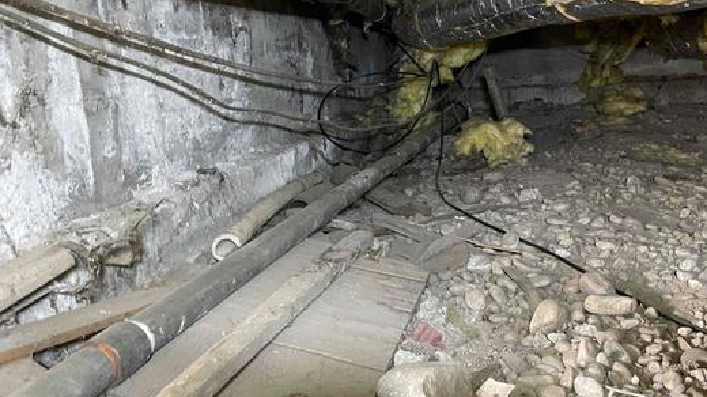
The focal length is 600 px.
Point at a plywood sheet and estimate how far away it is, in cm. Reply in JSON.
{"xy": [331, 355], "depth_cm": 131.7}
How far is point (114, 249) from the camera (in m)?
1.470
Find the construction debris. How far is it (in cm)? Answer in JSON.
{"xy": [427, 392], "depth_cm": 114.3}
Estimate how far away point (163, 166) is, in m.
1.705
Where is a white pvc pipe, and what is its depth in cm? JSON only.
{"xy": [260, 215], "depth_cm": 190.4}
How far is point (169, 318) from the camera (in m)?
1.300
